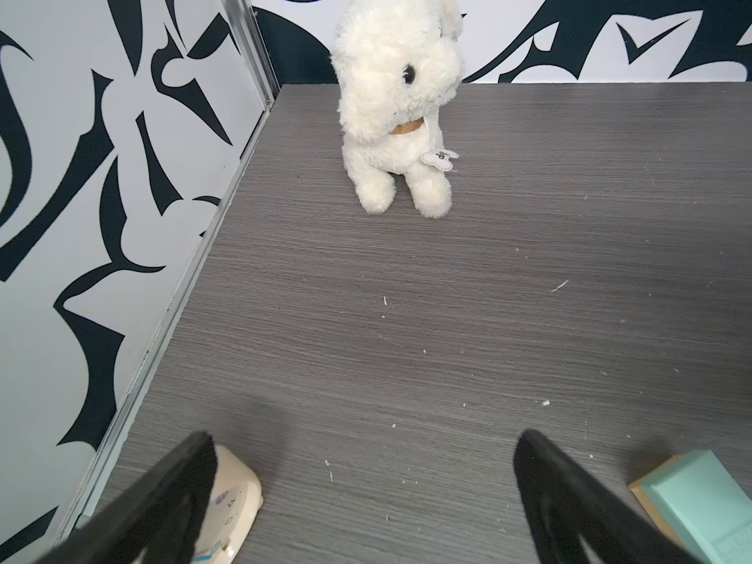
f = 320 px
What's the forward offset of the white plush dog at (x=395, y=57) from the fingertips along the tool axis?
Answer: Something like 23.2 centimetres.
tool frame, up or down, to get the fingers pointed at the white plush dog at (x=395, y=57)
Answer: Go up.
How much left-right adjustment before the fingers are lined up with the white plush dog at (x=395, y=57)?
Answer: 2.9 centimetres to the right.
